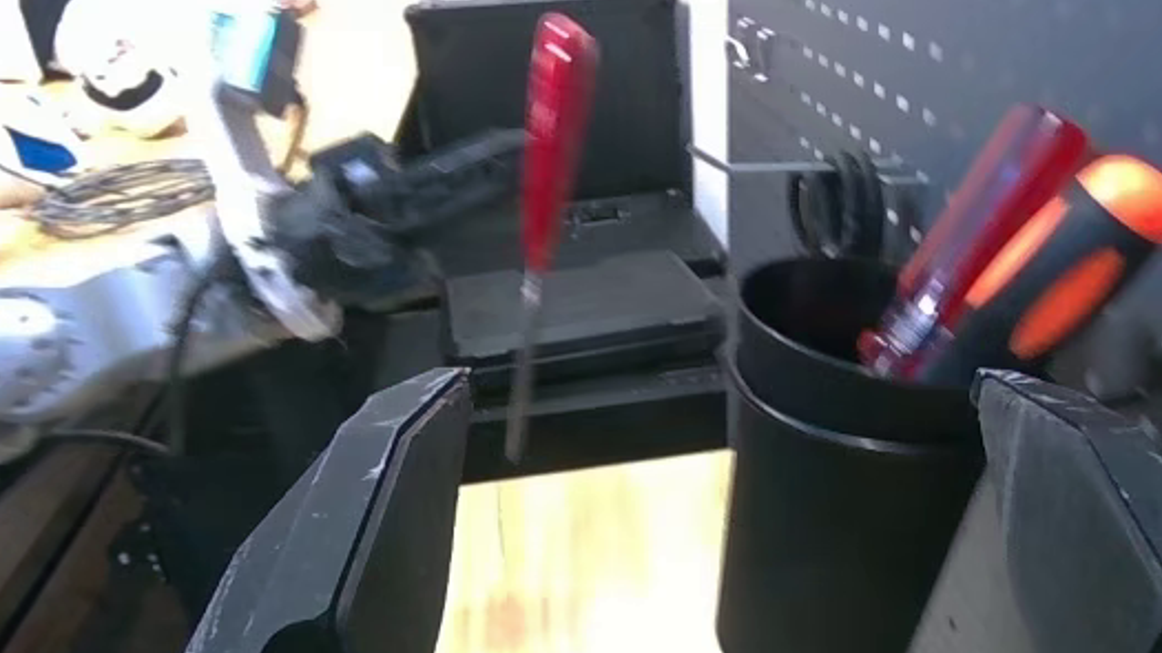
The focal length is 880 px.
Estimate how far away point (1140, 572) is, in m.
0.08
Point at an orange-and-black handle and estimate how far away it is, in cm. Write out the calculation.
Pixel: (1092, 237)
Opposite edges: (1007, 241), (1086, 322)
Apparent span = √((1086 - 1007)² + (322 - 241)²) = 113 px
True span ≈ 2.5 cm
Depth = focal length × true span / apparent span = 880 × 2.5 / 113 = 19.5 cm
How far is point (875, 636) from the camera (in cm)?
24.8
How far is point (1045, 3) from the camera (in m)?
0.26
